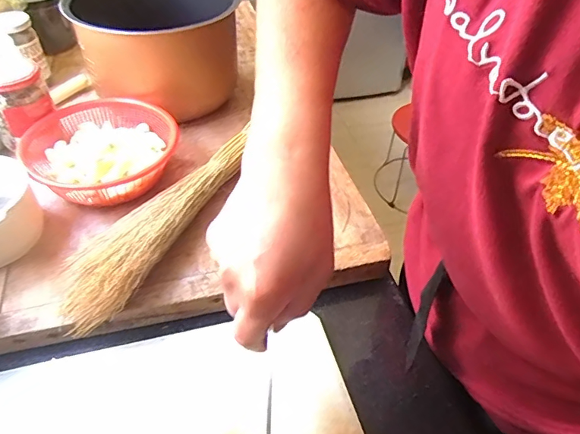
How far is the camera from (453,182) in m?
0.248

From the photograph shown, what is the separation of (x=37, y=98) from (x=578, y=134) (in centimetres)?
58.8

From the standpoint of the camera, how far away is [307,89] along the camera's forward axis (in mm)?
277

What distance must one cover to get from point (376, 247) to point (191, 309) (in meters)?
0.209

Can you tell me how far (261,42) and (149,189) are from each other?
0.304 metres

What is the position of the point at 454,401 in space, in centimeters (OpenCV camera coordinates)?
(15.0, 16.9, 42.3)

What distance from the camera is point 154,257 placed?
45.5cm

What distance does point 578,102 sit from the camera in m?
0.170

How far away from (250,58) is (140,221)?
1.505 feet

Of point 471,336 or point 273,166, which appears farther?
point 471,336

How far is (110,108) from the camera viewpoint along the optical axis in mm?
612

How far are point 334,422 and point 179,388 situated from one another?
0.460ft

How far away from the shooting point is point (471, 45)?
191 mm

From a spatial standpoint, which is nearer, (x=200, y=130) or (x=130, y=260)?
(x=130, y=260)

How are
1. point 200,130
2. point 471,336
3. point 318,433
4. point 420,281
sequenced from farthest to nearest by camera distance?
point 200,130 > point 420,281 > point 318,433 > point 471,336

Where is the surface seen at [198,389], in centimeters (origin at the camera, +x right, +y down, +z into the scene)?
(-8.2, 15.5, 41.4)

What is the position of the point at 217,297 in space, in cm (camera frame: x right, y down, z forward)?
(-7.3, 8.1, 46.7)

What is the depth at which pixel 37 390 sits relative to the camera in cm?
42.0

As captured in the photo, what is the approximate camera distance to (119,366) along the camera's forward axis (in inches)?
16.73

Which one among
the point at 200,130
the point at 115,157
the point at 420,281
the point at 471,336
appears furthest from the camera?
the point at 200,130

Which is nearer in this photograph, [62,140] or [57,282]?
[57,282]

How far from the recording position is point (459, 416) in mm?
416

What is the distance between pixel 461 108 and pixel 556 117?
0.045m
